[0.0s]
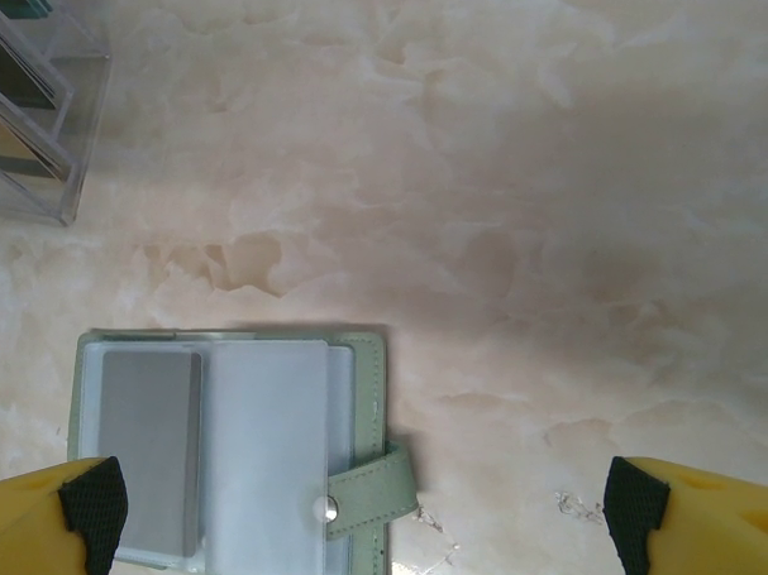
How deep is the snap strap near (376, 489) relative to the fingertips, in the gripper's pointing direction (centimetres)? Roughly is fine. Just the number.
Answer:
6
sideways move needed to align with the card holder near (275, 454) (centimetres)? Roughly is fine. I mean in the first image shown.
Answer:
left by 4
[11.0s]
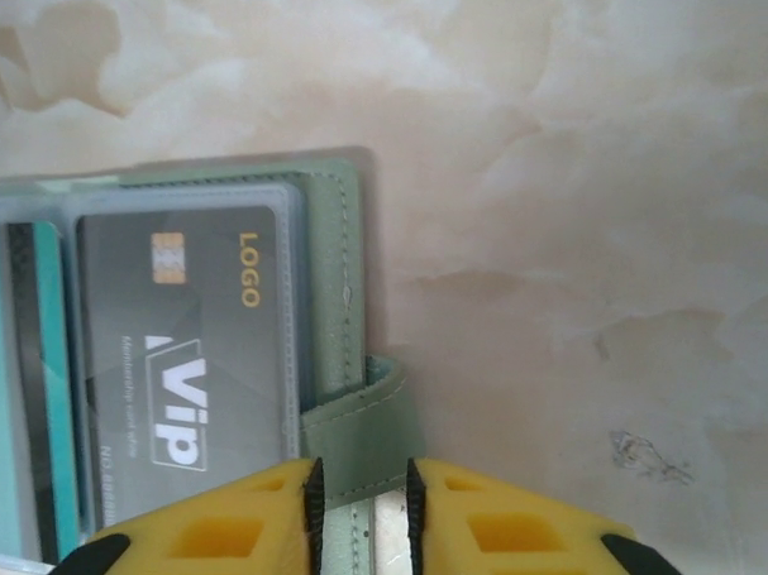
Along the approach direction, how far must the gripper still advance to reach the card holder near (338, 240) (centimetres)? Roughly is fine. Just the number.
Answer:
3
